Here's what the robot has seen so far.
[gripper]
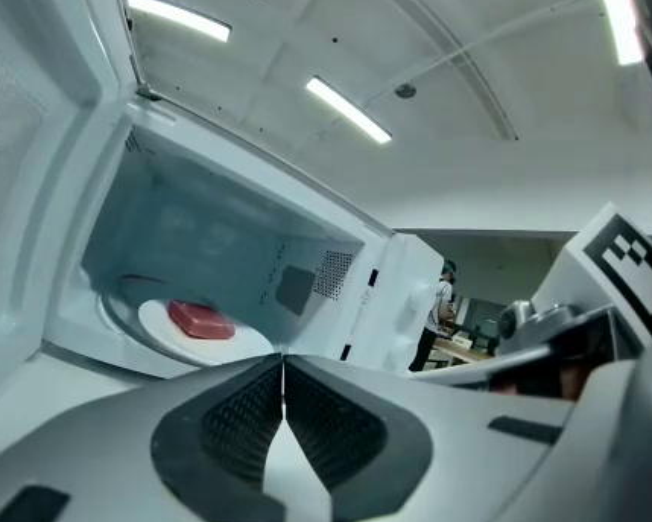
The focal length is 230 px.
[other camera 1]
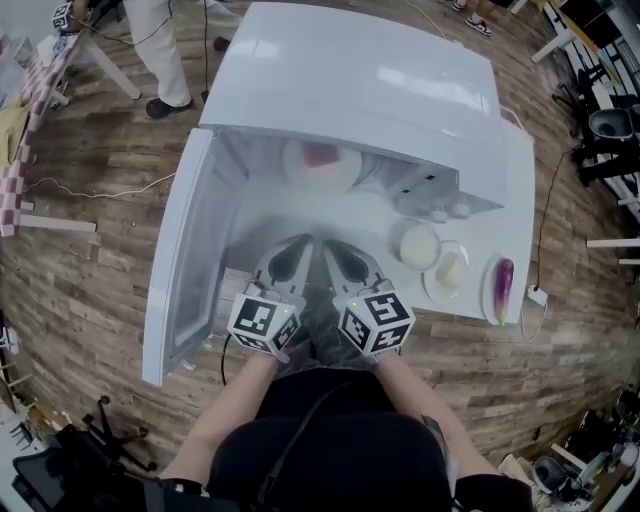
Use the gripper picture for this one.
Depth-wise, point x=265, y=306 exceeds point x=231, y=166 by 25.4 cm.
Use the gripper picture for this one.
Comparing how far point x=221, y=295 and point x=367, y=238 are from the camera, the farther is point x=221, y=295.
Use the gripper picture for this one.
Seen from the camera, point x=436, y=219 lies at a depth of 303.0 cm.
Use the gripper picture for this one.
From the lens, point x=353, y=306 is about 28.7 cm away.
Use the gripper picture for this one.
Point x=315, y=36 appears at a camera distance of 214.2 cm.
